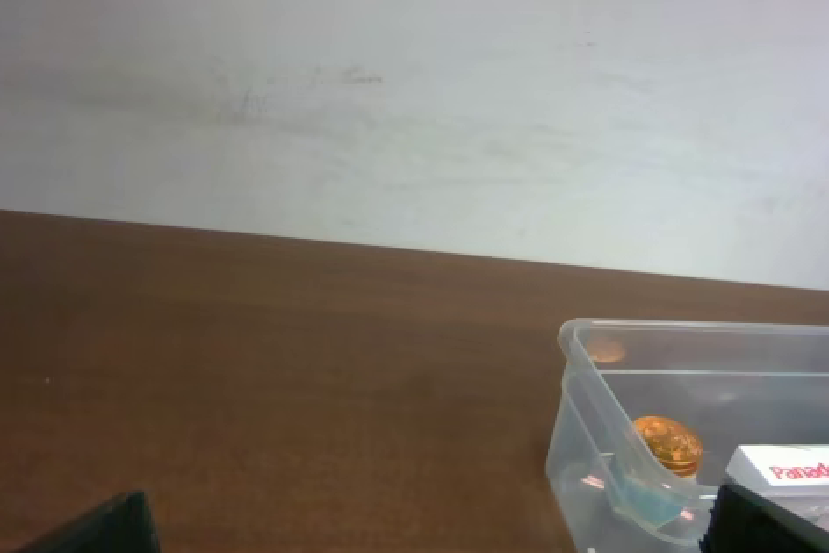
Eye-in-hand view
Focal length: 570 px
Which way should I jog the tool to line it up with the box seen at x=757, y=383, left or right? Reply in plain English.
Compared with the jaws, the box seen at x=757, y=383 is off to the right.

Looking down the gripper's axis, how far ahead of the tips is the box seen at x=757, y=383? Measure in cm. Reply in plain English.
Counting only the direction the gripper points, the box seen at x=757, y=383 is ahead of the jaw tips by 24.2 centimetres.

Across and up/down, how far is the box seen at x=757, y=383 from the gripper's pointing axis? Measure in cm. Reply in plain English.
The sideways and vertical offset from the gripper's axis to the box seen at x=757, y=383 is 20.8 centimetres right and 12.8 centimetres down.

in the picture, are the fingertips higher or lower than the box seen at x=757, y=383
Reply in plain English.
The fingertips are lower in the picture.

